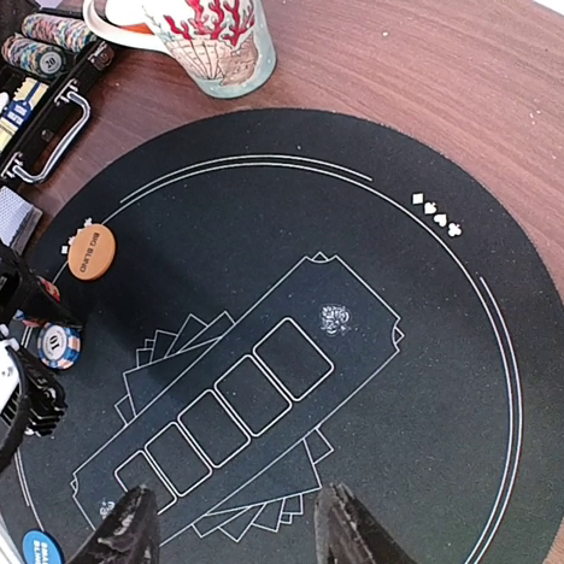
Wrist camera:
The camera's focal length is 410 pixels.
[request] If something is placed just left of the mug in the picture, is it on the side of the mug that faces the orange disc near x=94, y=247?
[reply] yes
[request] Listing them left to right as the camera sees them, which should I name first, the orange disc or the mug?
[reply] the orange disc
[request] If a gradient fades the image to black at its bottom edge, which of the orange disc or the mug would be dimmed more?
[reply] the orange disc
